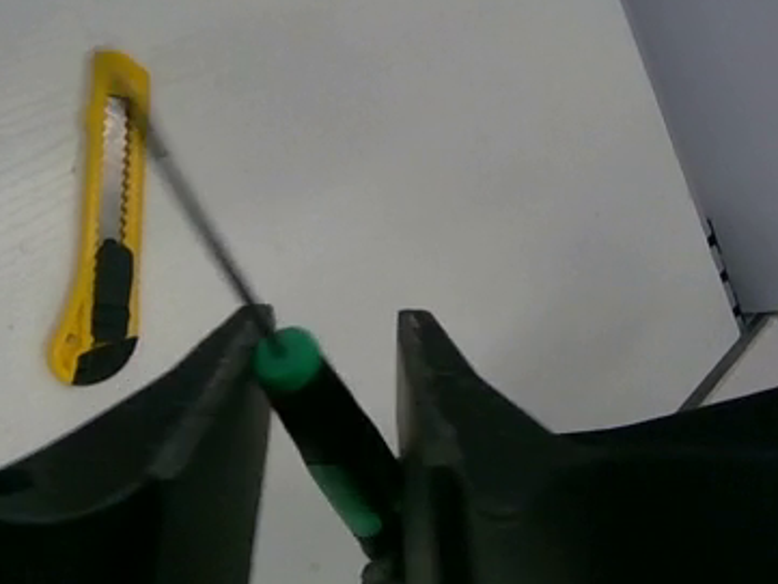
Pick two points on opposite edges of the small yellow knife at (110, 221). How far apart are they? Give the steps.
True span ≈ 12.5 cm
Opposite edges: (86, 385), (135, 63)
Span in the image = √((135 − 86)² + (385 − 63)²) = 326 px
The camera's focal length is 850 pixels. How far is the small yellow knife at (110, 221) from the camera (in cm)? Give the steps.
Distance = focal length × true span / span in the image = 850 × 12.5 / 326 = 32.6 cm
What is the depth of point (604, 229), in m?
0.514
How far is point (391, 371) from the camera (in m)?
0.398
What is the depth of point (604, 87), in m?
0.532
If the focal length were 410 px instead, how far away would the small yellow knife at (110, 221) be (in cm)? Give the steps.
Distance = focal length × true span / span in the image = 410 × 12.5 / 326 = 15.7 cm
